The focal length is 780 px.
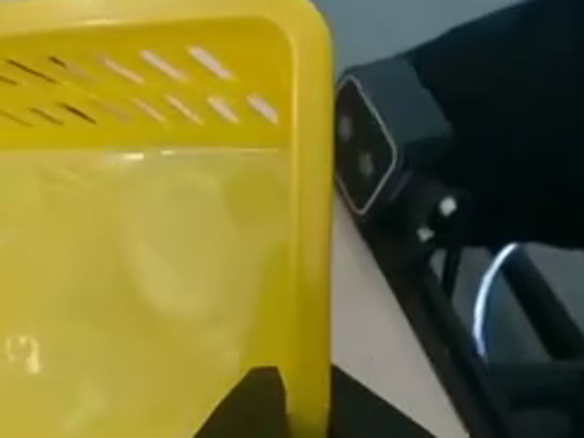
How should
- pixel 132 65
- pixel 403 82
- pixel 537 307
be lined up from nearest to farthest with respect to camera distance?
pixel 132 65 → pixel 403 82 → pixel 537 307

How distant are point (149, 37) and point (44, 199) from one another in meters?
0.084

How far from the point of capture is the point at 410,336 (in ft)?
0.978

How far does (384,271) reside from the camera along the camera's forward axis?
1.017ft

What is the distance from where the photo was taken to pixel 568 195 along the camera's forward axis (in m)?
0.527

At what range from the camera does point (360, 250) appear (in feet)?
1.028

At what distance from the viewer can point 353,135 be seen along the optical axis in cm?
29.8

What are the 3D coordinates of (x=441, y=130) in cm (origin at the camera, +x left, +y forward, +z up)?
(-5.2, 28.1, 3.1)

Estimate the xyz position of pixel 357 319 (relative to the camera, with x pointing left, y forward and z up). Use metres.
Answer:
(-0.024, 0.298, -0.039)

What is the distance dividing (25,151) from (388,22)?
1.463m

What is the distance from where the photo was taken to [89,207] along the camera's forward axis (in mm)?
174

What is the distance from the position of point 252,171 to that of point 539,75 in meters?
0.394

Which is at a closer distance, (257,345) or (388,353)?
(257,345)

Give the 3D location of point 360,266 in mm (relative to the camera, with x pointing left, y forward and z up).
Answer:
(-26, 310, -19)

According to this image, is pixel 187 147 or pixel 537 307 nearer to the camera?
pixel 187 147

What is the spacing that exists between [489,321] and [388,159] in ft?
3.219

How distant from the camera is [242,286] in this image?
0.165 m

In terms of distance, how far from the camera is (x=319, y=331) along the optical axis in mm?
91

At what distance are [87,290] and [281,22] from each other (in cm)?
9.9

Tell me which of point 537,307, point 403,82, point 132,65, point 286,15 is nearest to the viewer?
point 286,15

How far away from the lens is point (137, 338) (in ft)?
0.554

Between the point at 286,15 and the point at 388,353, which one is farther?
the point at 388,353
